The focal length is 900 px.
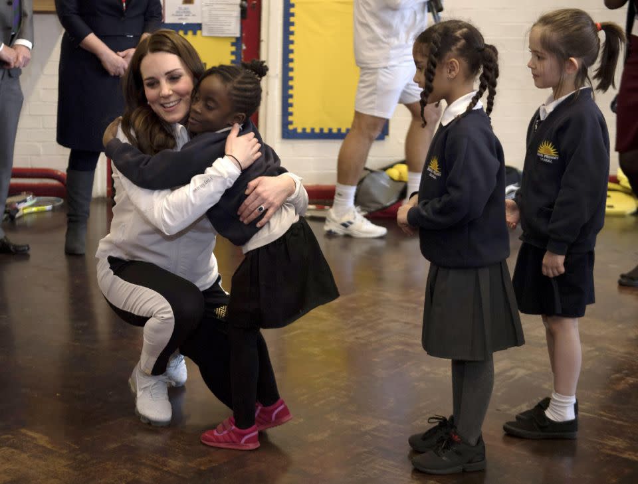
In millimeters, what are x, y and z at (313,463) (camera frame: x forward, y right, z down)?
(2230, -14, 550)

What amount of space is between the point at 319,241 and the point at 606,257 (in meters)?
1.44

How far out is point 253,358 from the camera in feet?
7.47

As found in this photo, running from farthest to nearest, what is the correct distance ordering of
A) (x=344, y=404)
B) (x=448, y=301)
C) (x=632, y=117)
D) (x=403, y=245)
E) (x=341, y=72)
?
1. (x=341, y=72)
2. (x=403, y=245)
3. (x=632, y=117)
4. (x=344, y=404)
5. (x=448, y=301)

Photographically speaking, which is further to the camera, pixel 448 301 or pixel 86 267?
pixel 86 267

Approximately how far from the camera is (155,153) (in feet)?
7.81

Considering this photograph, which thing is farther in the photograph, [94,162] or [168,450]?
[94,162]

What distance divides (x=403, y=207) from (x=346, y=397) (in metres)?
0.70

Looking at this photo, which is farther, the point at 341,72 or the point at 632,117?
the point at 341,72

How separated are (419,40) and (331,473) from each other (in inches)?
42.4

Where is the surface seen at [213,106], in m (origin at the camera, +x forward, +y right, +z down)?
(2.25, -0.26, -0.34)

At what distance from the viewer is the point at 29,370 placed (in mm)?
2818

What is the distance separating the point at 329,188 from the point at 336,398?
3.38 meters

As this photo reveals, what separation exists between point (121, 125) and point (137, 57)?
21 cm

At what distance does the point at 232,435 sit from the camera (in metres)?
2.30

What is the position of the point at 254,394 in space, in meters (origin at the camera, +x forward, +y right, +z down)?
(2.29, -0.16, 0.39)

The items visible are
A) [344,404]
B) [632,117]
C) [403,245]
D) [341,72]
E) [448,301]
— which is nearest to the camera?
[448,301]

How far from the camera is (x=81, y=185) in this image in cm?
432

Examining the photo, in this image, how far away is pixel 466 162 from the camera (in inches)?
81.6

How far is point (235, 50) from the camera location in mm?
5840

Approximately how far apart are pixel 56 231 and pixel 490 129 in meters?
3.24

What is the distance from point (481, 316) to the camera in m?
2.16

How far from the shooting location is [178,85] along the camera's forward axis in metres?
2.43
